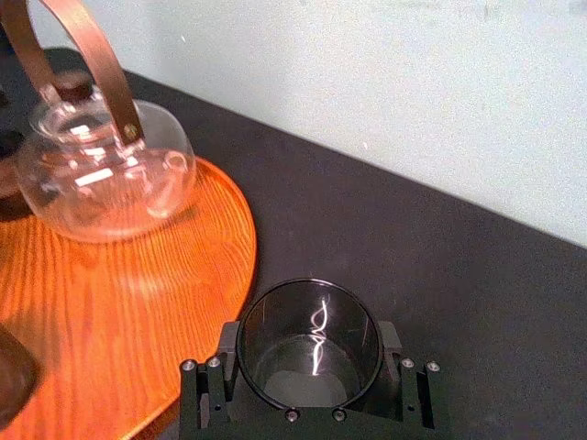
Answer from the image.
[request] how far the point at [273, 294] from the point at [468, 327]
A. 23.6 cm B. 14.5 cm C. 38.2 cm
[reply] B.
[request] how far the point at [171, 38] from the point at [94, 224]
A. 68.3 cm B. 33.8 cm C. 16.8 cm
[reply] B.
[request] how far the point at [173, 295] from the point at [371, 18]
A. 28.2 cm B. 13.4 cm
[reply] A.
[request] Could you estimate how far the point at [173, 295] is from the camera?
A. 16.5 cm B. 43.0 cm C. 26.6 cm
[reply] C.
